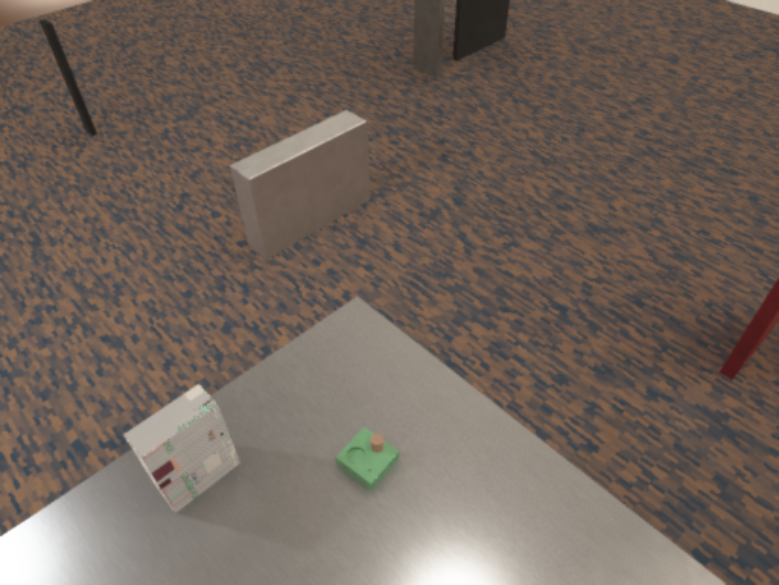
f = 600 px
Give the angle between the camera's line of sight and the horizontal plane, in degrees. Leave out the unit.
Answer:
46
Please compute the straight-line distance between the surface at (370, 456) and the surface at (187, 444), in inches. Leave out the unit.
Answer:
12.8
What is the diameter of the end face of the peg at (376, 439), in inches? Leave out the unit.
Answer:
0.9
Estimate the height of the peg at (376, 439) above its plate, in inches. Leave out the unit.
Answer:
1.1
